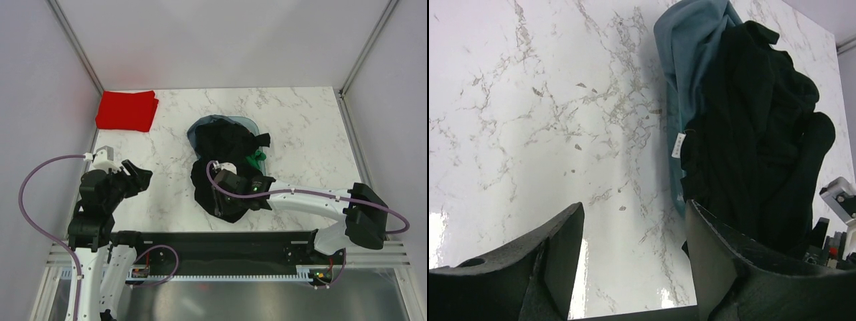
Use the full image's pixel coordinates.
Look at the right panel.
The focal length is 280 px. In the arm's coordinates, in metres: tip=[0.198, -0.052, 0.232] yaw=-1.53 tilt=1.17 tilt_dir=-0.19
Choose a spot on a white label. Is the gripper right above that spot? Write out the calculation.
White label: at (678, 146)
Where the gripper would land: (548, 227)
Offset right in the image ≈ 0.130 m
Offset up in the image ≈ 0.095 m
Image right, in the arm's axes = (cos(yaw), sin(yaw)) = (cos(-1.53), sin(-1.53)) = (0.041, -0.999)
Image up, in the arm's axes = (-sin(yaw), cos(yaw)) = (0.999, 0.041)
Move = offset right · image right + offset up · image up = 0.130 · (0.041, -0.999) + 0.095 · (0.999, 0.041) = (0.100, -0.126) m
Goal = tip + move = (0.198, -0.052) + (0.100, -0.126) = (0.298, -0.178) m
Length of the move = √(0.100² + (-0.126)²) = 0.161 m
Lined up (within 0.02 m)? 0.161 ≥ 0.02, so no
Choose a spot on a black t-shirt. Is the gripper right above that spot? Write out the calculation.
Black t-shirt: at (754, 122)
Where the gripper would land: (548, 227)
Offset right in the image ≈ 0.194 m
Offset up in the image ≈ 0.115 m
Image right, in the arm's axes = (cos(yaw), sin(yaw)) = (cos(-1.53), sin(-1.53)) = (0.041, -0.999)
Image up, in the arm's axes = (-sin(yaw), cos(yaw)) = (0.999, 0.041)
Move = offset right · image right + offset up · image up = 0.194 · (0.041, -0.999) + 0.115 · (0.999, 0.041) = (0.123, -0.189) m
Goal = tip + move = (0.198, -0.052) + (0.123, -0.189) = (0.321, -0.241) m
Length of the move = √(0.123² + (-0.189)²) = 0.225 m
Lined up (within 0.02 m)? 0.225 ≥ 0.02, so no
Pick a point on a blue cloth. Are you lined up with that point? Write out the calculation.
Blue cloth: at (690, 43)
Where the gripper would land: (548, 227)
Offset right in the image ≈ 0.138 m
Offset up in the image ≈ 0.229 m
Image right, in the arm's axes = (cos(yaw), sin(yaw)) = (cos(-1.53), sin(-1.53)) = (0.041, -0.999)
Image up, in the arm's axes = (-sin(yaw), cos(yaw)) = (0.999, 0.041)
Move = offset right · image right + offset up · image up = 0.138 · (0.041, -0.999) + 0.229 · (0.999, 0.041) = (0.234, -0.128) m
Goal = tip + move = (0.198, -0.052) + (0.234, -0.128) = (0.432, -0.180) m
Length of the move = √(0.234² + (-0.128)²) = 0.267 m
Lined up (within 0.02 m)? 0.267 ≥ 0.02, so no
